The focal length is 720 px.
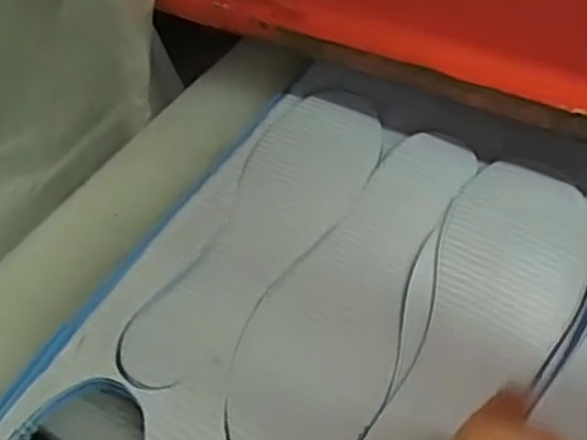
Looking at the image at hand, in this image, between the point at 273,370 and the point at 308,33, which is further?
the point at 308,33

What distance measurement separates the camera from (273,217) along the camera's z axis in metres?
0.482

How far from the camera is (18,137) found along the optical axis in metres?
0.613

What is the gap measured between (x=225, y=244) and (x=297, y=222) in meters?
0.050

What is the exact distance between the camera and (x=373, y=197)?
0.488m

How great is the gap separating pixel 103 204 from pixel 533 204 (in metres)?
0.314

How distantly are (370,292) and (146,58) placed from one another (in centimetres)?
27.1

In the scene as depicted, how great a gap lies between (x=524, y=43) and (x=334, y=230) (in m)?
0.167

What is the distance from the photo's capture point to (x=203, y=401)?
1.349 ft

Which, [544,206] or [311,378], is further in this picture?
[544,206]

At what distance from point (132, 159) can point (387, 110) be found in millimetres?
204

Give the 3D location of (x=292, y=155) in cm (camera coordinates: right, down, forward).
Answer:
(-0.1, -4.7, 52.5)

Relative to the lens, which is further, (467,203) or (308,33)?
(308,33)

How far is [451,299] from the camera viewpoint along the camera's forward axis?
433 mm

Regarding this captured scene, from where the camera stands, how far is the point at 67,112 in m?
0.619

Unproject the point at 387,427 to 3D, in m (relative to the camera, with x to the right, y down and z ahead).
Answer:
(0.051, 0.114, 0.390)

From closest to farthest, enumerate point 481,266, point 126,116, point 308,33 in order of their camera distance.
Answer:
point 481,266, point 308,33, point 126,116

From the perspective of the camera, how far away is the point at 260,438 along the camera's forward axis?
0.396 m

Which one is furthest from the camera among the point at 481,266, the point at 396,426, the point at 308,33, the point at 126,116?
the point at 126,116

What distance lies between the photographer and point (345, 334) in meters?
0.426

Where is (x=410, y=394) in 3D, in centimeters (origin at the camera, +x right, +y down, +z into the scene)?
(6.6, 9.9, 40.1)

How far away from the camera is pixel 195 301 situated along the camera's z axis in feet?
1.478

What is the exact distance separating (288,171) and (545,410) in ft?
0.776
